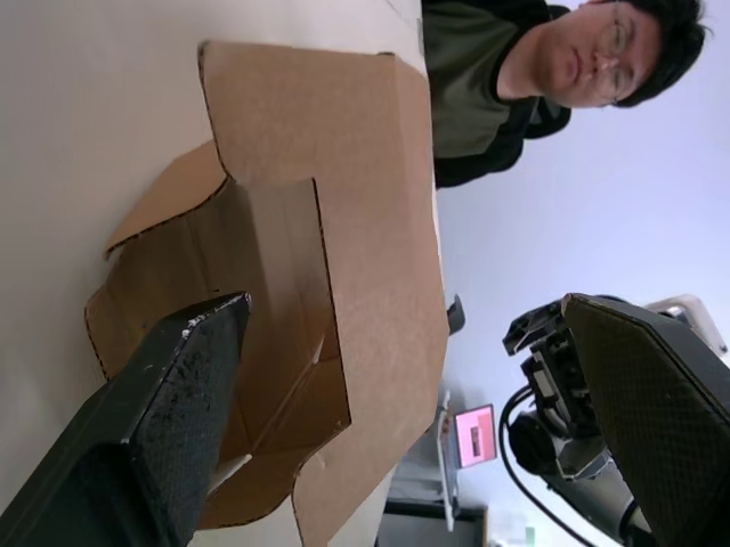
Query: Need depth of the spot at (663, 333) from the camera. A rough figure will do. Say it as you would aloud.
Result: Three inches
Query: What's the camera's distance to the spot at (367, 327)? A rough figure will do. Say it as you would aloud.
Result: Four inches
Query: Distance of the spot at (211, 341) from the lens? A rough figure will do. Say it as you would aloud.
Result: Three inches
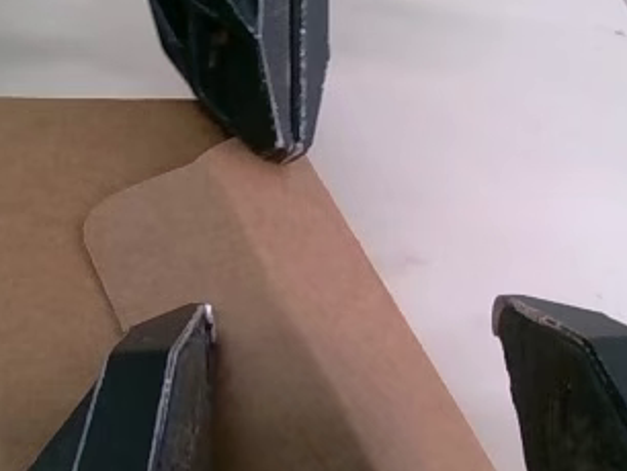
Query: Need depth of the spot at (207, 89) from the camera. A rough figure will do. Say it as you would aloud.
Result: Five inches
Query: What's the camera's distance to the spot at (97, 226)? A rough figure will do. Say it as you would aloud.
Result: Five inches
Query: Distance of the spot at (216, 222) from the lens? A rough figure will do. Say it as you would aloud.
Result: Four inches
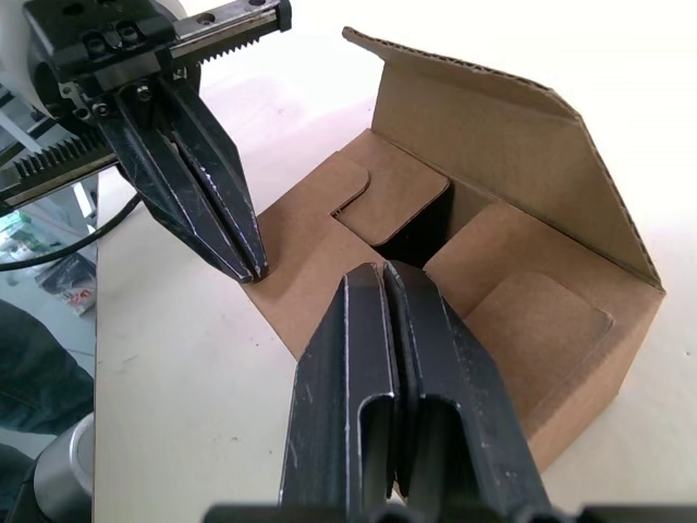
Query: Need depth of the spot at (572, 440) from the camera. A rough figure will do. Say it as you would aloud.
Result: Four inches
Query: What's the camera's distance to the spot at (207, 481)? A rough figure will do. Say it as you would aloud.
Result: Six inches
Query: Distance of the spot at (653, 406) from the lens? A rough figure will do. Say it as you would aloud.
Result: Five inches
